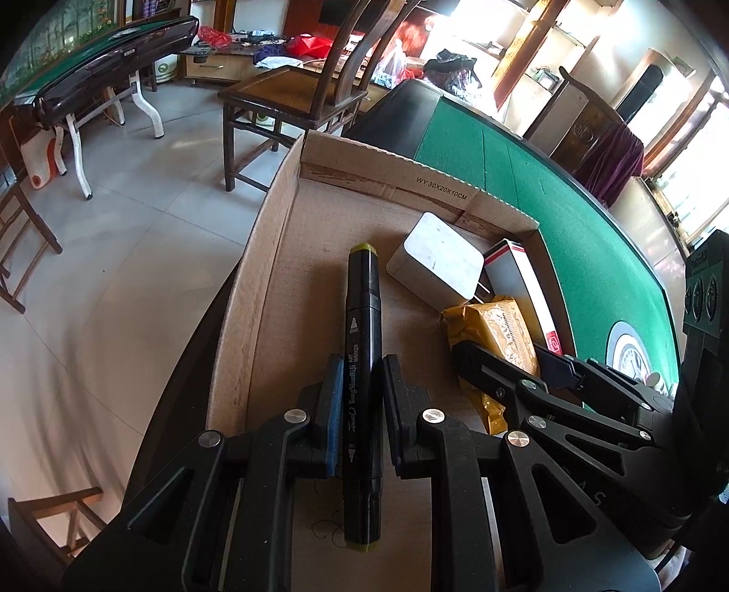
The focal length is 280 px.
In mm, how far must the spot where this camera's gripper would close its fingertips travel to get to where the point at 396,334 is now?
30

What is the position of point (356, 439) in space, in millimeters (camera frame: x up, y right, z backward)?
(-53, -2, -97)

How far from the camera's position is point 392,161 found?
16.5cm

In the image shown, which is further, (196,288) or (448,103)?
(196,288)

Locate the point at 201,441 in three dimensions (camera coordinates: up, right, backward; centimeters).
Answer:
(-4.0, -4.5, -6.2)

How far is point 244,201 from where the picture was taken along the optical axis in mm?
1094

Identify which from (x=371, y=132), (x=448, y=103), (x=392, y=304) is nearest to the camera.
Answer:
(x=392, y=304)

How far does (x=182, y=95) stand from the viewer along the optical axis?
137.3 centimetres

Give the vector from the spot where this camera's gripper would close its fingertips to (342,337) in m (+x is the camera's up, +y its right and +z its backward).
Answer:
(0.015, -0.009, -0.009)

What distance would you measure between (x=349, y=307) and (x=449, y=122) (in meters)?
0.361

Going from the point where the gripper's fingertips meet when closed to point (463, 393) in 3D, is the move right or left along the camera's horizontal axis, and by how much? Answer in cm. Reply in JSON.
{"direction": "right", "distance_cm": 5.6}

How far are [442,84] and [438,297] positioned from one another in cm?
173.7

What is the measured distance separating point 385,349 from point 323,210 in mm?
93

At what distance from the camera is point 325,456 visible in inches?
2.68

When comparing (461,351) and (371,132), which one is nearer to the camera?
(461,351)

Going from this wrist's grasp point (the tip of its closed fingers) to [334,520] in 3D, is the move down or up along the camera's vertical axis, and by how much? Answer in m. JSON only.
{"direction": "down", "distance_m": 0.067}

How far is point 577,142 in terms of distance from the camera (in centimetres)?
76.8

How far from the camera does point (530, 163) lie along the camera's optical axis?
374mm

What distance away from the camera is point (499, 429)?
120mm

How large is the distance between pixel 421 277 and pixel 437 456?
0.336ft

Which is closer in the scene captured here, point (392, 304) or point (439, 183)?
point (392, 304)

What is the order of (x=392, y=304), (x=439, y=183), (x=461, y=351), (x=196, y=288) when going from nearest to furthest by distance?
(x=461, y=351), (x=392, y=304), (x=439, y=183), (x=196, y=288)

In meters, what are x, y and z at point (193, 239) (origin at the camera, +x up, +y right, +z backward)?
(0.232, -0.663, -0.954)

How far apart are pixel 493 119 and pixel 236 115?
2.951ft

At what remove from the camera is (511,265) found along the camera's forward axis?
0.576ft

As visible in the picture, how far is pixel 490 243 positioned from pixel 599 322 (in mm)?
192

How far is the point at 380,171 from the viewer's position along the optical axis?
171mm
